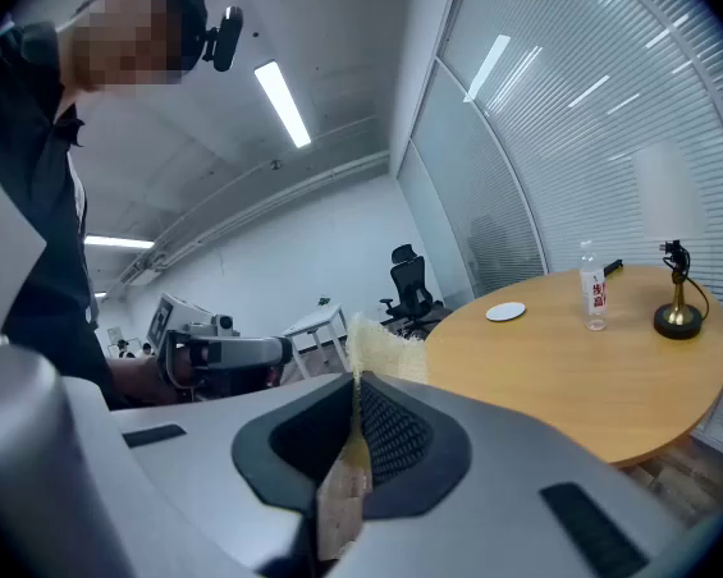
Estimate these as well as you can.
what depth is the spot at pixel (481, 142) at
A rough figure will do. Write numbers in words. three feet
How far is it from the plate at (506, 313) over to the spot at pixel (384, 151)? A rough figure will do. Write numbers in words. ten feet
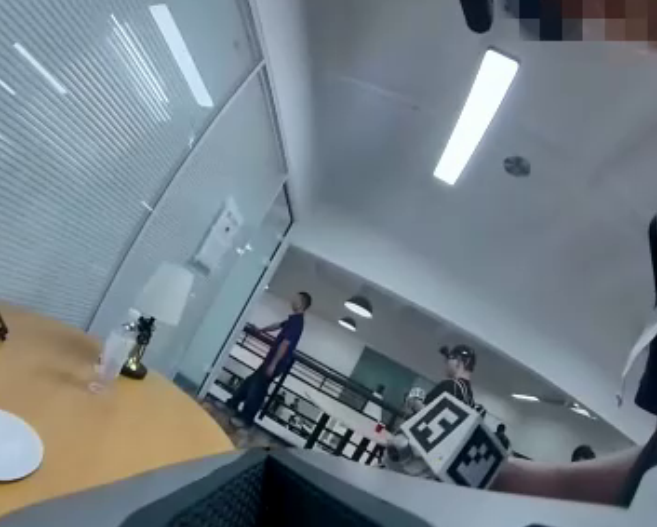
what depth is the spot at pixel (363, 276) at
A rough figure will do. Write numbers in words. eleven feet
How far is it from the spot at pixel (369, 95) over to the spot at pixel (112, 99)? A rough figure will do. Write numbers in words. six feet
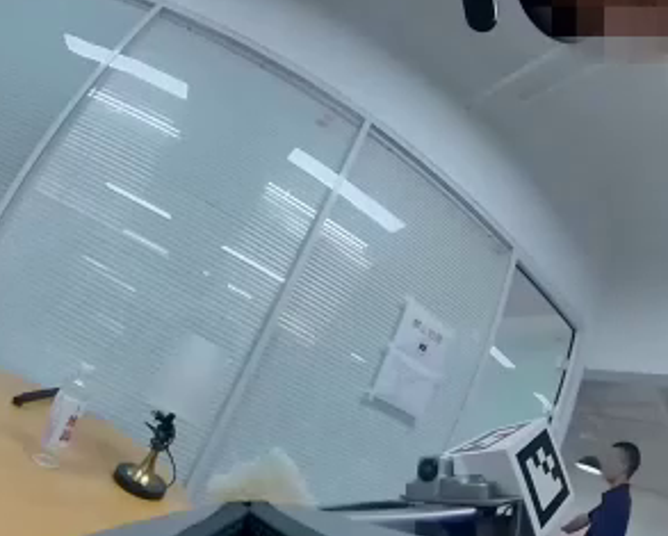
what depth is the spot at pixel (297, 153) at
A rough figure will do. Write numbers in words. five feet
How far is it from the spot at pixel (397, 185) over to the spot at pixel (23, 493)? A rough figure will do. Write numbers in words. six feet
